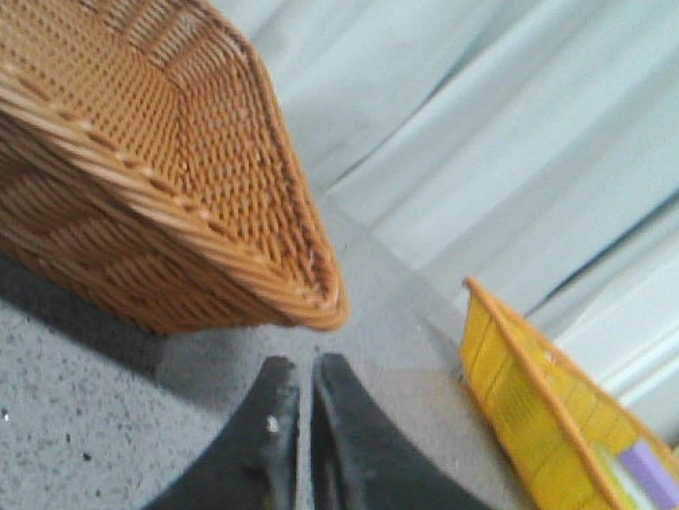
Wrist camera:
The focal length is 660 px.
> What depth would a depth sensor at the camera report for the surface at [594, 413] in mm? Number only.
710
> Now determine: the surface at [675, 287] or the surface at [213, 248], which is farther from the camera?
surface at [675, 287]
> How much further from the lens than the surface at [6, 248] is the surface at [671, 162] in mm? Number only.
572
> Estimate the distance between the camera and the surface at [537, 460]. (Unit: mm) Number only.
485
